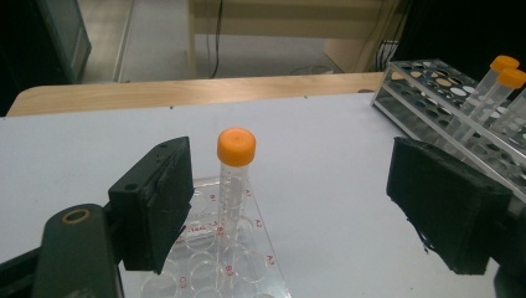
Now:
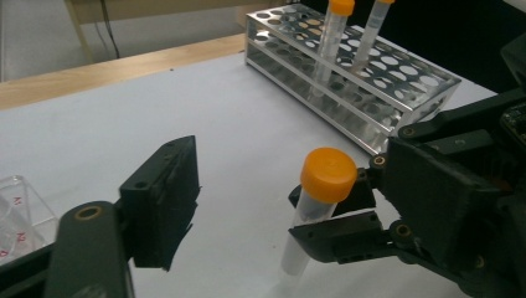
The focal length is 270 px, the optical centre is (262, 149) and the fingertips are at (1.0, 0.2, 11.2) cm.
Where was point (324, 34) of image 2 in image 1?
[473, 97]
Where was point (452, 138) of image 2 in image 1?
out of view
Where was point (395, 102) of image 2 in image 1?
out of view
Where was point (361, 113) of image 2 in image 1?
[505, 181]
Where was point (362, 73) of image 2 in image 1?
[508, 142]
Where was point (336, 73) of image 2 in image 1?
[481, 137]
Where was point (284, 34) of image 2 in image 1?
[428, 88]
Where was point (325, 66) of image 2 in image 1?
[471, 128]
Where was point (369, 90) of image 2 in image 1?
[517, 159]
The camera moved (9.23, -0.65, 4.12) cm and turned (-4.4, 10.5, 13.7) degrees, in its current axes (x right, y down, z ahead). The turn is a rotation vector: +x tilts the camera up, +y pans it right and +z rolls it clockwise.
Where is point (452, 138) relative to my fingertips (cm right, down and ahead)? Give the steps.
Same point in image 1: out of view, so can't triangulate
Estimated depth ≈ 11.7 cm
Right of the camera = (x − centre x) × depth / focal length = (452 − 262) × 11.7 / 270 = 8.2 cm
Down from the camera = (y − centre y) × depth / focal length = (138 − 149) × 11.7 / 270 = -0.5 cm
Offset = (right, down, depth) − fingertips = (8.2, -0.5, 11.7) − (1.0, 0.2, 11.2) = (7.2, -0.7, 0.5) cm
If I closed now, would that point be between the fingertips? no
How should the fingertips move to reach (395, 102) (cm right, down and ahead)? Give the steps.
Same point in image 1: out of view, so can't triangulate
Estimated depth ≈ 23.7 cm
Right of the camera = (x − centre x) × depth / focal length = (395 − 262) × 23.7 / 270 = 11.7 cm
Down from the camera = (y − centre y) × depth / focal length = (102 − 149) × 23.7 / 270 = -4.1 cm
Offset = (right, down, depth) − fingertips = (11.7, -4.1, 23.7) − (1.0, 0.2, 11.2) = (10.7, -4.3, 12.5) cm
If I closed now, would that point be between the fingertips? no
